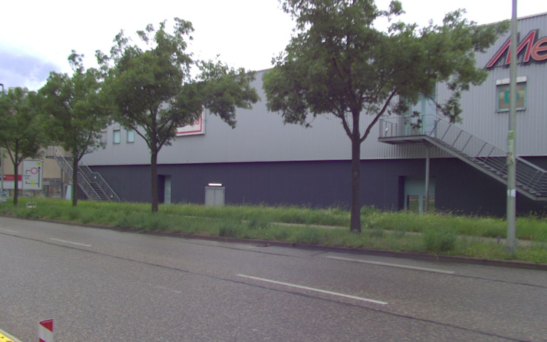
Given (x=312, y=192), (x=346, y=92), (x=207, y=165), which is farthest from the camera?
(x=207, y=165)

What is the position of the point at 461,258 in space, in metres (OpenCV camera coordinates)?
(4.37, 2.00, 9.88)

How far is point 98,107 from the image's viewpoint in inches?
697

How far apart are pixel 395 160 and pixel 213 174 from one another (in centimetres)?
1618

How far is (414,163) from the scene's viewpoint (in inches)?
998

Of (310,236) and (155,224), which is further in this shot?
(155,224)

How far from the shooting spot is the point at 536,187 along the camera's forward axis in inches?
837

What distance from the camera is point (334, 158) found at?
1123 inches

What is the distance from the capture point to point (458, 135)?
23.6 meters

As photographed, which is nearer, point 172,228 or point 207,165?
point 172,228

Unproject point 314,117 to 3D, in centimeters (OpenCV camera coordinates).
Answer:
(121, -156, 1266)

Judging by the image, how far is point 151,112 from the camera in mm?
18467

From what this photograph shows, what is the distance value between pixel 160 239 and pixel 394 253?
791cm

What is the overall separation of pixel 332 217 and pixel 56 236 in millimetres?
11260

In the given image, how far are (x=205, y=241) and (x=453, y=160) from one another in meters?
16.2

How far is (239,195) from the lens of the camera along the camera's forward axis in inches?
1337

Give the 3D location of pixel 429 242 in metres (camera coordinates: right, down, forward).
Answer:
(3.87, 1.73, 10.49)

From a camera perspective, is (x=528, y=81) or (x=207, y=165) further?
(x=207, y=165)

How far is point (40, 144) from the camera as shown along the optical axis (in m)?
28.7

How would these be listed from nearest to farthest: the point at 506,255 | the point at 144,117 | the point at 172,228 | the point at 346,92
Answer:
the point at 506,255 → the point at 346,92 → the point at 172,228 → the point at 144,117

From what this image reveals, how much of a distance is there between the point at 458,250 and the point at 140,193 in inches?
1458

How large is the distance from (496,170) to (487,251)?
44.7ft

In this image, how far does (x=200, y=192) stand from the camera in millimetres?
36935
